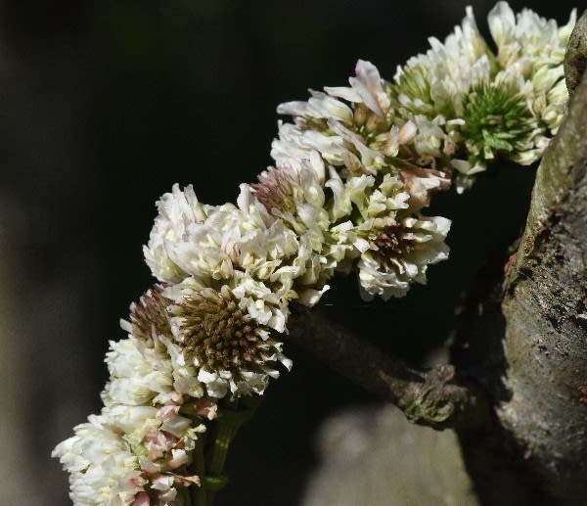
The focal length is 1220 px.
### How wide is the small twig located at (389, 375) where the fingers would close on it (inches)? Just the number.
0.3

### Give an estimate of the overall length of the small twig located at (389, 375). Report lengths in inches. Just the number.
1.5

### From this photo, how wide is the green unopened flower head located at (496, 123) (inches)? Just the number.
0.5

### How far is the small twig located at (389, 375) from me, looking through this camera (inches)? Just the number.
8.5

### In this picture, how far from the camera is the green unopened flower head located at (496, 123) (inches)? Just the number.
8.3

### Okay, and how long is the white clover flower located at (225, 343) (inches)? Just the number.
0.8

